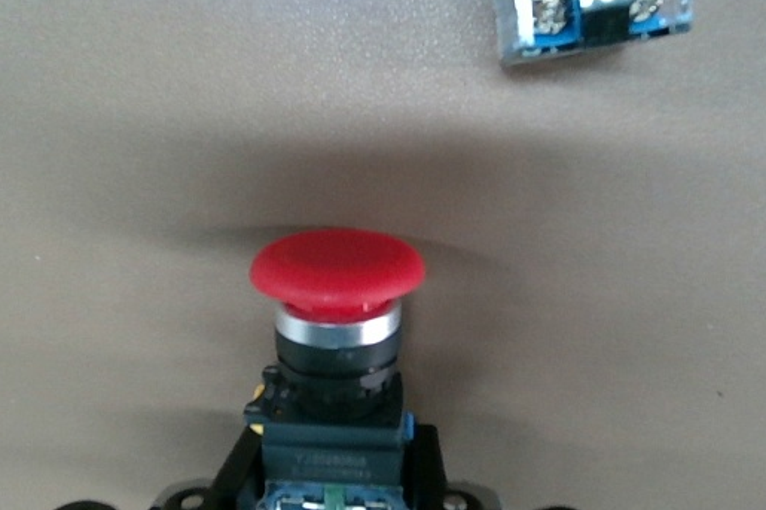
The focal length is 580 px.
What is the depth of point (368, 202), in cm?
14.4
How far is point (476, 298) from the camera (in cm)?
14.8
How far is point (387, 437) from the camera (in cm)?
12.7
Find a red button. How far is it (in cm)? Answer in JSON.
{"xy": [333, 274], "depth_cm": 11.9}
